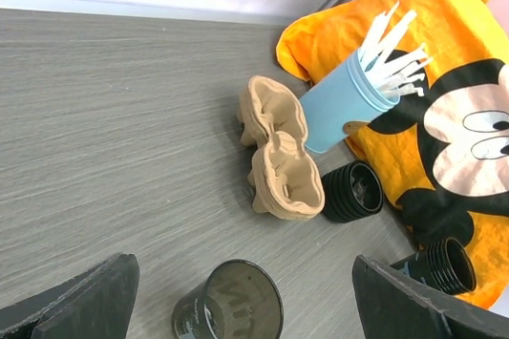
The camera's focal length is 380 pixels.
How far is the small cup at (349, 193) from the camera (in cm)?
58.4
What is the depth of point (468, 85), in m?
0.627
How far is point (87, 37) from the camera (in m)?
0.459
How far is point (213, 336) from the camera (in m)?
0.304
